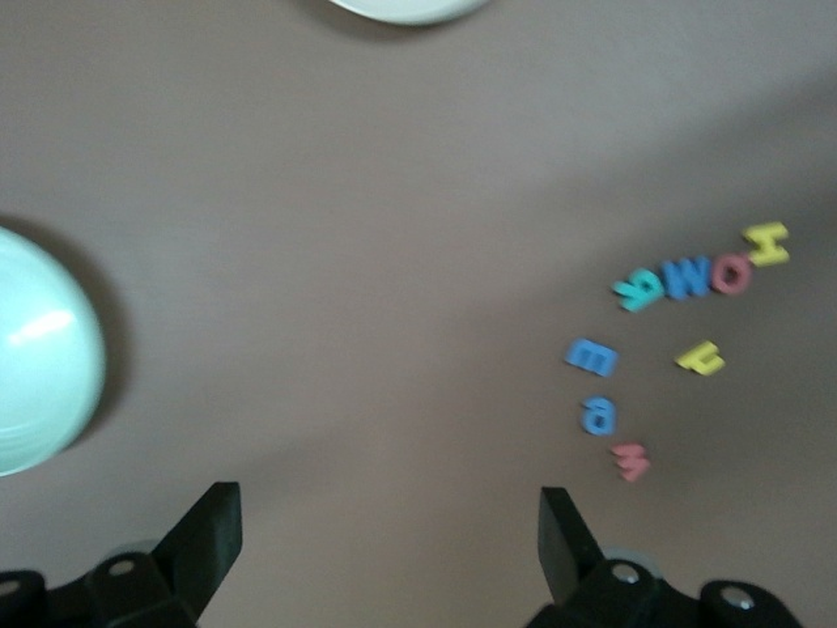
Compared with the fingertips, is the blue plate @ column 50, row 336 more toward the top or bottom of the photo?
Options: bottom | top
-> top
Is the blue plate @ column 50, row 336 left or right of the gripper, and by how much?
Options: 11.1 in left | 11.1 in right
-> 11.1 in left
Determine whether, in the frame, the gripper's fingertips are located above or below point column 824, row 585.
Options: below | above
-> above
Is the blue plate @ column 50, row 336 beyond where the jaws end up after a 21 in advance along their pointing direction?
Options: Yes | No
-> No
